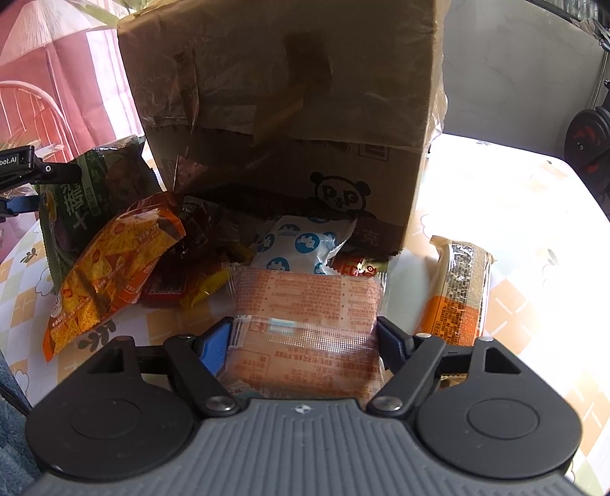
the flat orange packet @ <305, 324> observed depth - 12.6 cm
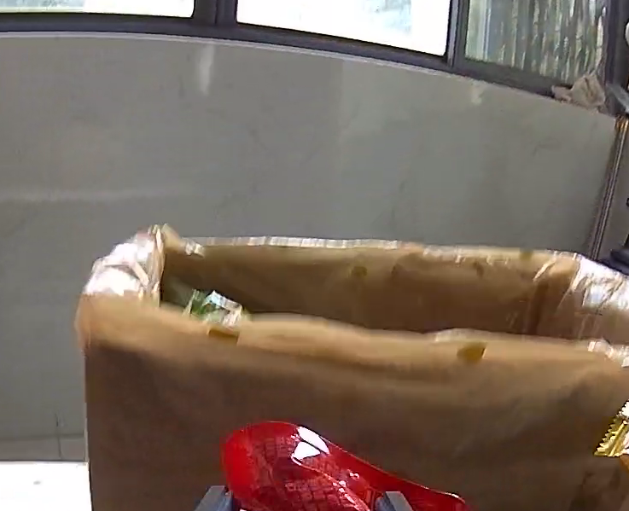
the red packet @ <316, 501> observed depth - 13.8 cm
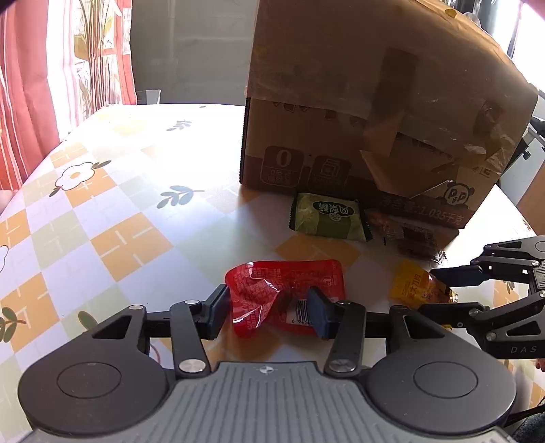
the cardboard box @ <375, 119> observed depth - 18.0 cm
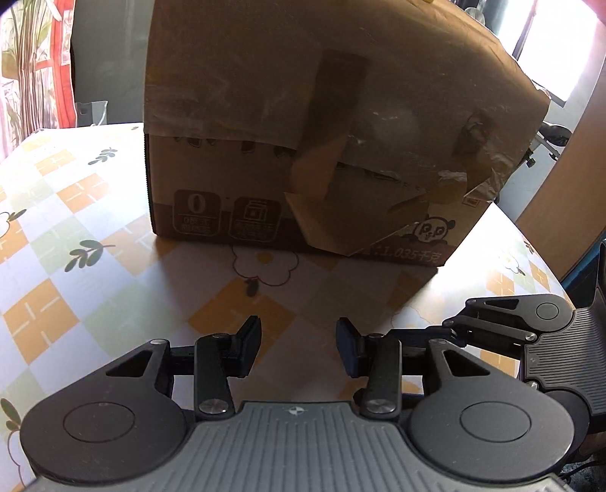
the big taped cardboard box @ <322, 133> observed depth - 15.9 cm
